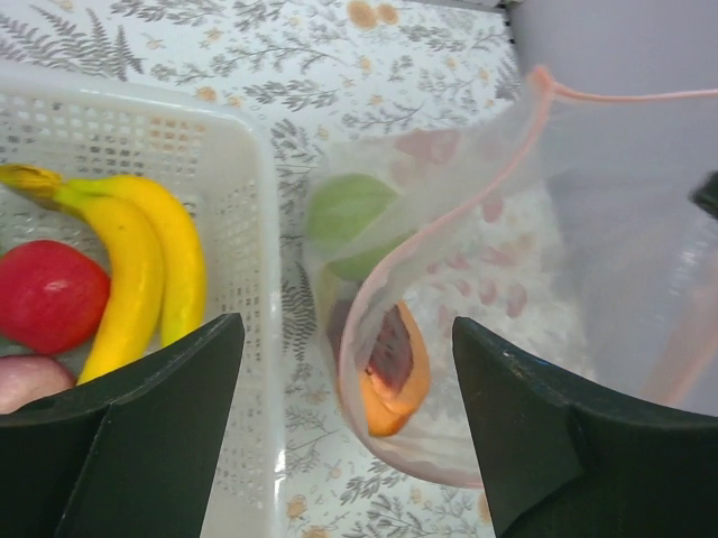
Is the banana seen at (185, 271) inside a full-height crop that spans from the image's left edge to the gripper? Yes
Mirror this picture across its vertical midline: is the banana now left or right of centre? Right
